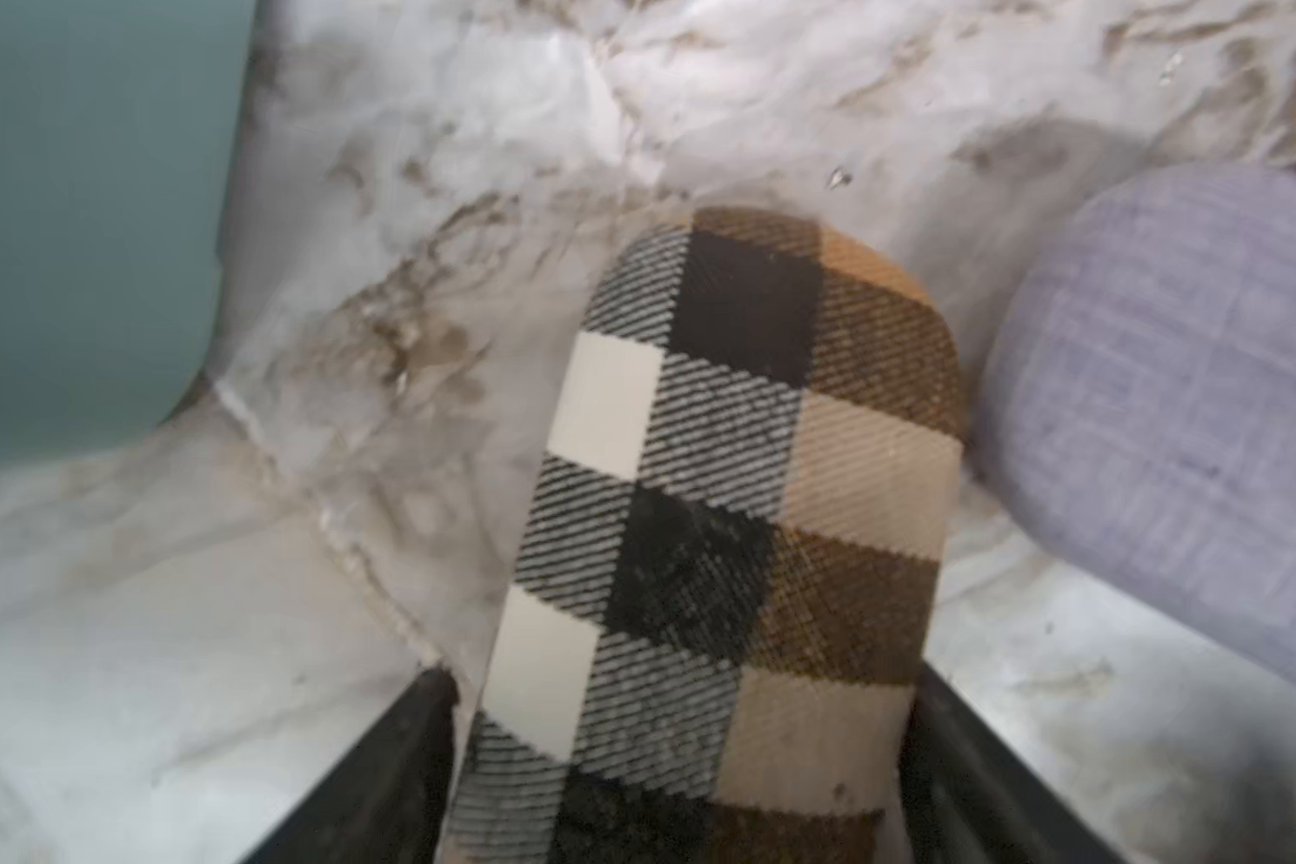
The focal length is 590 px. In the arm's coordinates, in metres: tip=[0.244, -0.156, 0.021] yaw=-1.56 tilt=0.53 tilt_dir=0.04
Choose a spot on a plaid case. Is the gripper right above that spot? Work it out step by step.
Plaid case: at (689, 724)
Going straight down, the gripper lands at: (670, 694)
Error right in the picture ≈ 0.003 m
Error up in the picture ≈ 0.008 m, ignoring height (the point only appears below the landing spot because of the viewpoint)
Picture right, in the arm's axes = (cos(yaw), sin(yaw)) = (cos(-1.56), sin(-1.56)) = (0.011, -1.000)
Picture up, in the arm's axes = (-sin(yaw), cos(yaw)) = (1.000, 0.011)
Move = error right × picture right + error up × picture up = 0.003 × (0.011, -1.000) + 0.008 × (1.000, 0.011) = (0.008, -0.003) m
Goal = tip + move = (0.244, -0.156) + (0.008, -0.003) = (0.252, -0.159) m
Length of the move = √(0.008² + (-0.003)²) = 0.009 m
Lined up (within 0.02 m)? 0.009 < 0.02, so yes
